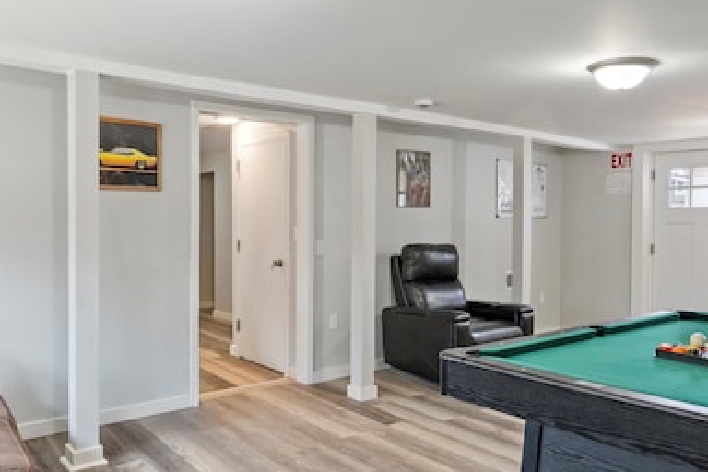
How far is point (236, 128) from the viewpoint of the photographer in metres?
5.36

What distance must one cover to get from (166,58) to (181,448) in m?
2.10

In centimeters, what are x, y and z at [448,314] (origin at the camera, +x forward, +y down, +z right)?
(449, 57, 68)

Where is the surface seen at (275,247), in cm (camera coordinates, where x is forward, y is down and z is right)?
(493, 10, -65)

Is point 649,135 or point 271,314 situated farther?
point 649,135

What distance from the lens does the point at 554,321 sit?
7120 millimetres

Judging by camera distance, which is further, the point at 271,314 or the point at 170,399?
the point at 271,314

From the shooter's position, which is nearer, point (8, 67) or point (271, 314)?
point (8, 67)

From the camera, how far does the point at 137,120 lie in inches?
146

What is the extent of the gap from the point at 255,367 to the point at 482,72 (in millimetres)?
3064

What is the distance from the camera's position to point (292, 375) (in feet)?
15.8

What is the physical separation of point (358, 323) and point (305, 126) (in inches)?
60.4

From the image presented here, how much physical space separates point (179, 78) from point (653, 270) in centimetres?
535

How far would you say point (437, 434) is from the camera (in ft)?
12.1

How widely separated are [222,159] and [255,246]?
2102 mm

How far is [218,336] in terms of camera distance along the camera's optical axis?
20.6 ft

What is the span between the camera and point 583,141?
6.27 metres

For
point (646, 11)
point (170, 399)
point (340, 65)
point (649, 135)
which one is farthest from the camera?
point (649, 135)

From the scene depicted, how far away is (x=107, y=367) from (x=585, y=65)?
10.7 ft

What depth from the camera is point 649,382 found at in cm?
214

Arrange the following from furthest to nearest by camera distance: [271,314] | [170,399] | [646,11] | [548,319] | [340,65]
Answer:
[548,319]
[271,314]
[170,399]
[340,65]
[646,11]

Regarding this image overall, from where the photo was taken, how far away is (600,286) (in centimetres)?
683

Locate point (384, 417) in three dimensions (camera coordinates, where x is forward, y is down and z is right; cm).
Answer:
(396, 117, 19)
